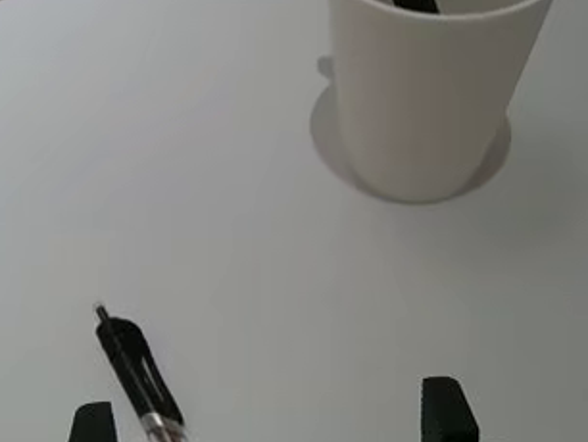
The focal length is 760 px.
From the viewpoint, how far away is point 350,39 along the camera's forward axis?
266 millimetres

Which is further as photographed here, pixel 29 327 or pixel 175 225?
pixel 175 225

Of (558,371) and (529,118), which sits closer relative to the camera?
(558,371)

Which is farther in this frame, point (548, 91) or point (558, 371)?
point (548, 91)

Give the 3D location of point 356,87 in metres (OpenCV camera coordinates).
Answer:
(0.023, -0.050, 0.284)

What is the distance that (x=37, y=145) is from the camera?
13.36 inches

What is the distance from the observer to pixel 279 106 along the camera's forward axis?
358 millimetres

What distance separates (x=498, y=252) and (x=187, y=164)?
0.448 feet

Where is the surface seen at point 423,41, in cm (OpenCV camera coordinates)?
(4.2, -5.8, 24.6)

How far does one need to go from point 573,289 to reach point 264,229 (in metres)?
0.123

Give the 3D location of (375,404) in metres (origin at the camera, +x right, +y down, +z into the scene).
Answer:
(0.028, 0.064, 0.276)

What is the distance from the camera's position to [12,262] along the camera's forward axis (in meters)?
0.302

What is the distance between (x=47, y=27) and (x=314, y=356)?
0.232 meters

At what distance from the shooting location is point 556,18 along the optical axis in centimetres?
39.8

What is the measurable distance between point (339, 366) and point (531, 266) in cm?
9.0

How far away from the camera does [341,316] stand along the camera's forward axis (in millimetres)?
295

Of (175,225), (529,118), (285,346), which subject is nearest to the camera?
(285,346)

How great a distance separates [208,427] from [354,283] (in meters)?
0.080

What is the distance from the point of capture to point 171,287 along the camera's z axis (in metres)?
0.299

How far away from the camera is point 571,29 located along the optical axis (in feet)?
1.288

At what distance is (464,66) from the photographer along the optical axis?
0.255m

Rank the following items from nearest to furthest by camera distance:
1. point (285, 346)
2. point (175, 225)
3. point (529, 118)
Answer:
point (285, 346) < point (175, 225) < point (529, 118)

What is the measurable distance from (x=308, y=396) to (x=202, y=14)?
21.8cm
